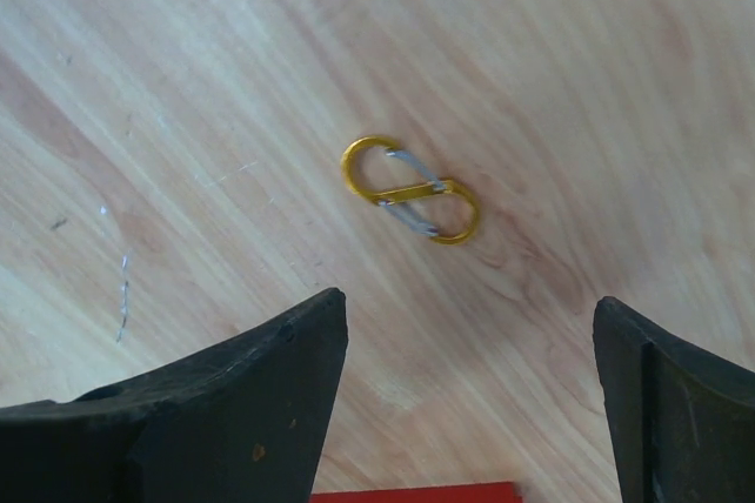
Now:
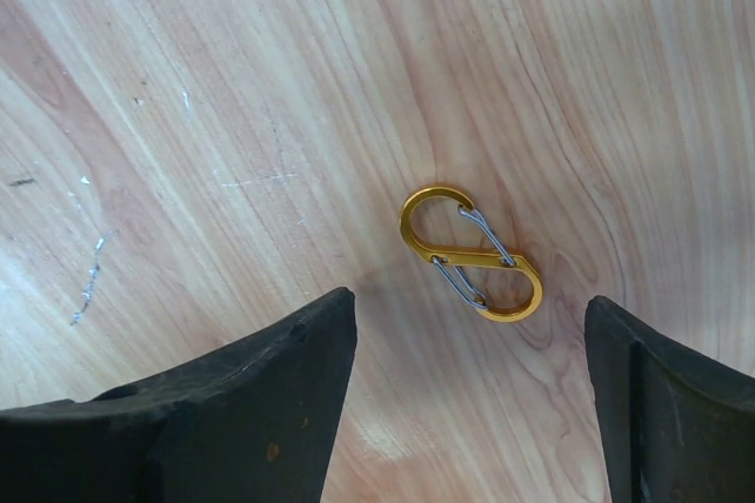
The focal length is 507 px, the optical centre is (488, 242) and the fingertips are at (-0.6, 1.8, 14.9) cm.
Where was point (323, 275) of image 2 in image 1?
[301, 244]
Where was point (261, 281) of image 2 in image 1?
[253, 262]
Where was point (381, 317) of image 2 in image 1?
[357, 270]
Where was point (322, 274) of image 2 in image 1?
[300, 243]
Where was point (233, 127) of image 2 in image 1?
[201, 135]
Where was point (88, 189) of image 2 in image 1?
[107, 217]
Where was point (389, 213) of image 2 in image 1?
[336, 172]
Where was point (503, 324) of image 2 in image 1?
[458, 249]
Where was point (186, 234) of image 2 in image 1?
[187, 236]
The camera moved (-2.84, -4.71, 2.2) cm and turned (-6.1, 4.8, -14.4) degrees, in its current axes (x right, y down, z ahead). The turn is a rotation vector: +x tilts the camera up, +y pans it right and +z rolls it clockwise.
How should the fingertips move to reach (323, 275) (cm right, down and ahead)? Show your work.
In image 1: (301, 244)
Lens distortion: small
With the camera's turn undone = (301, 244) rotated by (6.1, -4.8, 14.4) degrees = (262, 135)
Shift in y = 135 - 275 = -140 px
Pixels from centre = 135 - 242 = -107 px
Depth = (focal length * move down - pixels from centre * move ahead) / shift = (507 * (-4.71) - (-107) * 2.2) / (-140) = (-2387.97 - (-235.4)) / (-140) = -2152.57 / (-140) = 15.4 cm
Right of the camera = (x - centre x) * depth / focal length = (323 - 488) * 15.4 / 507 = -5.0 cm
Down from the camera = (y - centre y) * depth / focal length = (275 - 242) * 15.4 / 507 = 1.0 cm
From the fingertips = (right, down, depth) - fingertips = (-5.0, 1.0, 15.4) - (-0.6, 1.8, 14.9) = (-4.4, -0.8, 0.5) cm
Is that point where the fingertips would close? maybe
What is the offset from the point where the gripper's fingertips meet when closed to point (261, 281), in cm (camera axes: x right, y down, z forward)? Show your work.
In image 1: (253, 262)
Lens distortion: small
With the camera's turn undone = (253, 262) rotated by (6.1, -4.8, 14.4) degrees = (207, 140)
Shift in y = 140 - 281 = -141 px
Pixels from centre = 140 - 242 = -102 px
Depth = (focal length * move down - pixels from centre * move ahead) / shift = (507 * (-4.71) - (-102) * 2.2) / (-141) = (-2387.97 - (-224.4)) / (-141) = -2163.57 / (-141) = 15.3 cm
Right of the camera = (x - centre x) * depth / focal length = (261 - 488) * 15.3 / 507 = -6.9 cm
Down from the camera = (y - centre y) * depth / focal length = (281 - 242) * 15.3 / 507 = 1.2 cm
From the fingertips = (right, down, depth) - fingertips = (-6.9, 1.2, 15.3) - (-0.6, 1.8, 14.9) = (-6.3, -0.6, 0.4) cm
Is that point where the fingertips would close? no
